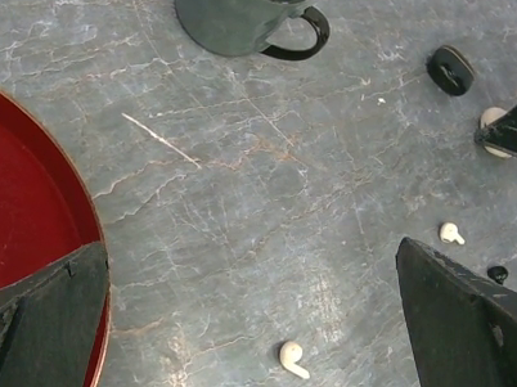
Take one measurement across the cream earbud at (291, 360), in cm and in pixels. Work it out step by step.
Physical size ≈ 2.5 cm
Endpoints: (287, 343), (296, 375)
Size in the image = √((296 - 287)² + (375 - 343)²) = 33 px
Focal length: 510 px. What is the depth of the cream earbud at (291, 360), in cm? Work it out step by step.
Distance from the camera = focal length · physical size / size in the image = 510 · 2.5 / 33 = 38.6 cm
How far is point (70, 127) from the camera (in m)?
0.347
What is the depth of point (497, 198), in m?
0.534
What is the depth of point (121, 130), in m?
0.363
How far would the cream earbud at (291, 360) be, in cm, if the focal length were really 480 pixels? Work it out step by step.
Distance from the camera = focal length · physical size / size in the image = 480 · 2.5 / 33 = 36.4 cm
